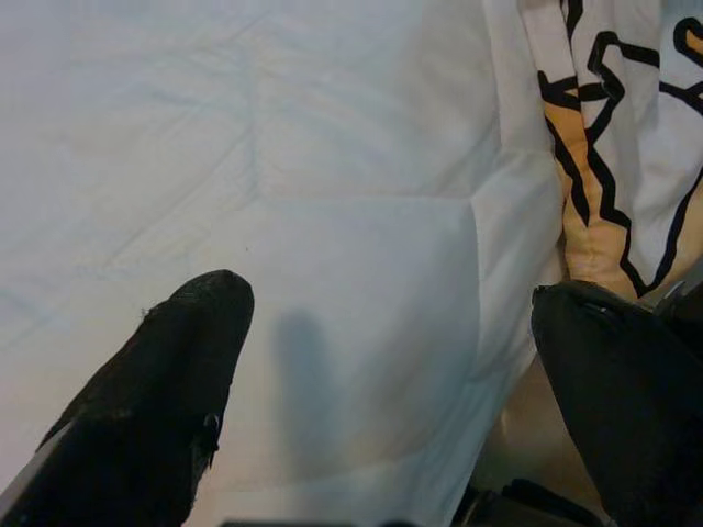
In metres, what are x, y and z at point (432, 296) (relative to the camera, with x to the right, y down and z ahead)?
(0.032, 0.013, 0.187)

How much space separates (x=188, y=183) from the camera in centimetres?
18.9

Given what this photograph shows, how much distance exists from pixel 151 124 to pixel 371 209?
0.353 ft

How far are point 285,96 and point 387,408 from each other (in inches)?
5.53

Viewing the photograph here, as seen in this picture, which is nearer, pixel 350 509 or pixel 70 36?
pixel 350 509

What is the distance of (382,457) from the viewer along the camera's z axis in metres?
0.173

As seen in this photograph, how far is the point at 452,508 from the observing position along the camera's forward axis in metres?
0.215

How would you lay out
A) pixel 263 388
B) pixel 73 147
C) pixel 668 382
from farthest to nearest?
pixel 73 147 > pixel 263 388 > pixel 668 382

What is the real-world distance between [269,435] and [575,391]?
0.363ft

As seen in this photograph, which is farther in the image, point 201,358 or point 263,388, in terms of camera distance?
point 263,388

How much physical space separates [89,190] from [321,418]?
13.7 cm

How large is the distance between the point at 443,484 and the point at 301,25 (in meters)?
0.222

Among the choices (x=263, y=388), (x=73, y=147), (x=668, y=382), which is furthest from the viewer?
(x=73, y=147)

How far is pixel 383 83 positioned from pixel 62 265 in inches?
6.11

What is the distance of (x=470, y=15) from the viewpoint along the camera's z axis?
0.706ft

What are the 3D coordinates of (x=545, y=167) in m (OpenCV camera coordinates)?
(0.092, -0.048, 0.217)

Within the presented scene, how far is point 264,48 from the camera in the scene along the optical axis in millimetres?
211

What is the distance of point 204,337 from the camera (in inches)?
3.07

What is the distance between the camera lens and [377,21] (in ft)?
0.696

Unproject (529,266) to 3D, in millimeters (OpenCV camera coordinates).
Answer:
(84, 0, 218)

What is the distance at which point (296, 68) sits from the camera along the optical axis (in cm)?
20.5

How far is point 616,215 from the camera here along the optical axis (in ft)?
0.723

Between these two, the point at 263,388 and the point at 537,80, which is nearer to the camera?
the point at 263,388
